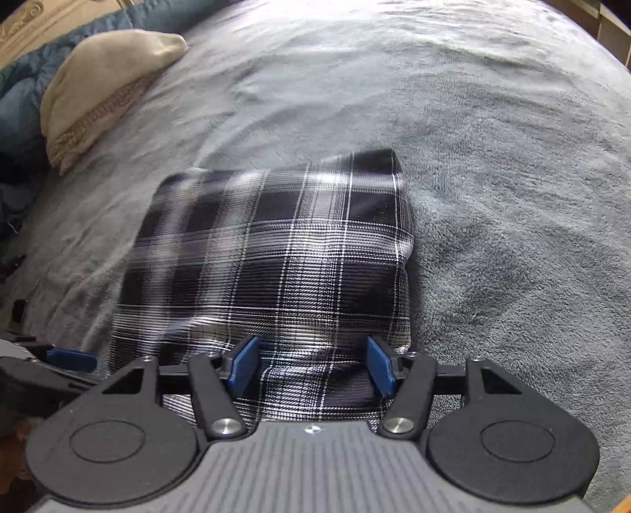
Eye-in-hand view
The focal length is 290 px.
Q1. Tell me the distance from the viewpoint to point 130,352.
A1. 164 millimetres

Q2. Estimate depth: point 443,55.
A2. 303 millimetres

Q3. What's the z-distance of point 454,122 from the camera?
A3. 243 millimetres

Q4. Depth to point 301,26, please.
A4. 445 millimetres

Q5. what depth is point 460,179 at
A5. 214 millimetres

